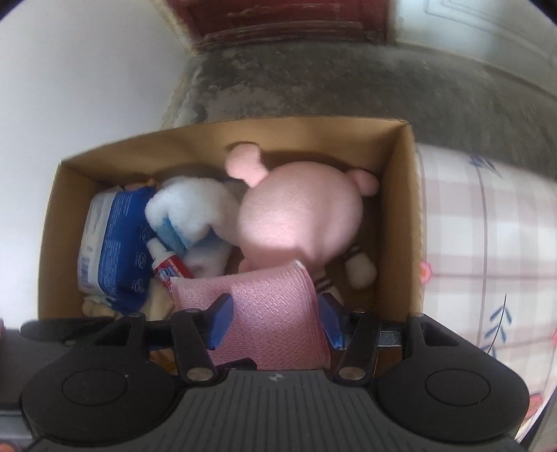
What is the distance between the spot at pixel column 246, row 120 and the spot at pixel column 415, row 237, measured point to point?
1: 11.8 in
2: 7.4 in
3: 4.7 in
Answer: 3
Pick the nearer of the spot at pixel column 333, row 278 and the spot at pixel column 297, row 39.
1: the spot at pixel column 333, row 278
2: the spot at pixel column 297, row 39
Answer: 1
Along the viewing direction, how far away is the spot at pixel column 207, row 238?
1: 4.5 in
2: 8.8 in
Answer: 2
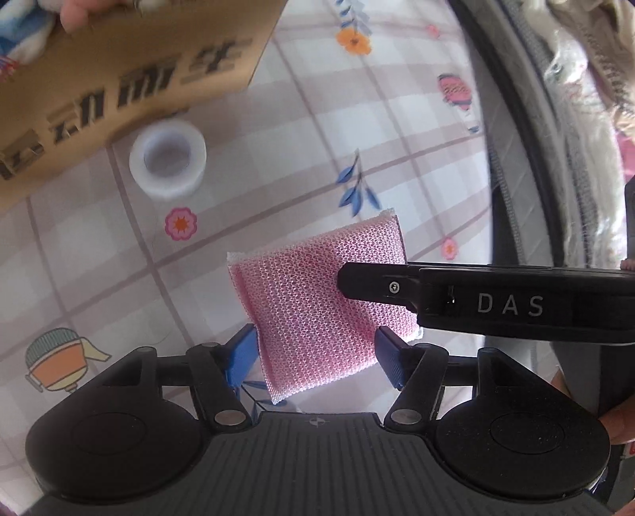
What is the distance between the spot at pixel column 428, row 418 and the spot at pixel column 551, row 334, measured point to point?
1: 3.4 in
2: 6.3 in
3: 1.8 in
Answer: 3
Pick the nearer of the spot at pixel column 330, row 11 and the spot at pixel column 266, row 276.
1: the spot at pixel column 330, row 11
2: the spot at pixel column 266, row 276
Answer: 2
Along the viewing direction, how far away is the spot at pixel column 393, row 239?
1: 6.1 in
2: 12.2 in
Answer: 1
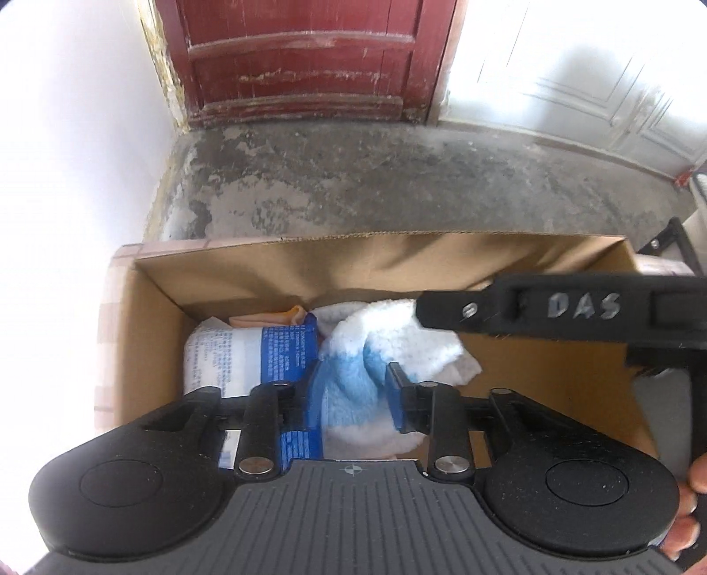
What is the distance between the spot at pixel column 474, row 384 and the spot at pixel column 355, row 467, measured point to point?
1: 3.7 in
2: 7.9 in
Answer: 2
Pick the nearer of the spot at pixel column 284, row 323 and the spot at pixel column 355, row 467.
1: the spot at pixel column 355, row 467
2: the spot at pixel column 284, row 323
Answer: 1
Along the viewing direction, how far away is the spot at pixel column 474, row 384?
1: 4.6 in
2: 9.4 in
Answer: 2
